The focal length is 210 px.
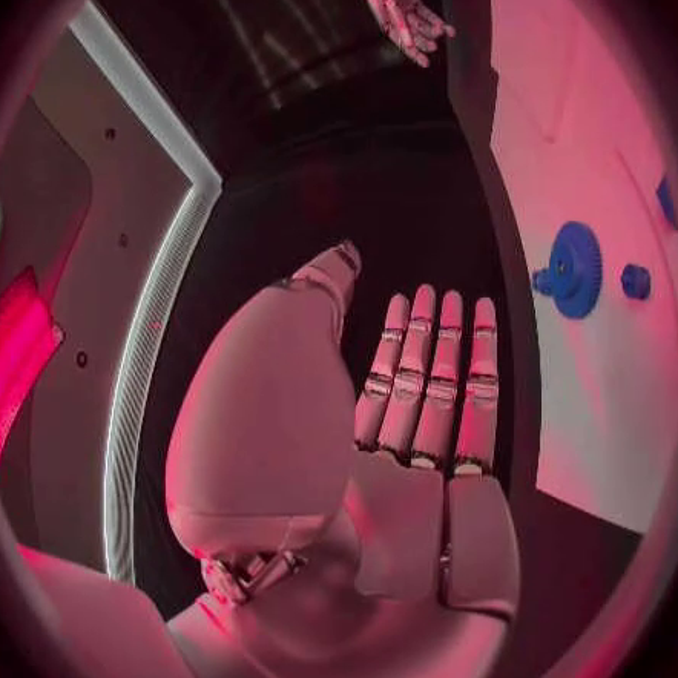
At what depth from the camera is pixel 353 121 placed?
885mm

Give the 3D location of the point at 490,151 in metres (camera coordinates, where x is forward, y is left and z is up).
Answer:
(0.231, -0.255, 0.246)

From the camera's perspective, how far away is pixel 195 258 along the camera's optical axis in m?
1.180

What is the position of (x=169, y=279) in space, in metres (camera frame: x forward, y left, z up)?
(1.154, 1.217, 0.330)

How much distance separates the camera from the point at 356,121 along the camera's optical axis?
87.9cm

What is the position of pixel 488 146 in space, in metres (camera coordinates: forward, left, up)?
(0.233, -0.257, 0.256)

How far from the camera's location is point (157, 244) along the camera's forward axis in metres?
1.011

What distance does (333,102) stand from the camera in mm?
825

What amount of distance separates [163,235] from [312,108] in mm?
1176

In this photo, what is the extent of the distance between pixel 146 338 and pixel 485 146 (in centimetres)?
159.7

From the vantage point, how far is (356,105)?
809mm

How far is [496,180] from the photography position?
0.233 m

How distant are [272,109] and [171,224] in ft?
3.012

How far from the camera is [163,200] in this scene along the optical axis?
94.7 centimetres

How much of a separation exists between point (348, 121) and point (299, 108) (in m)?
0.300

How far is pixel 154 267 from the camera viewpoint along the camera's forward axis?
40.68 inches
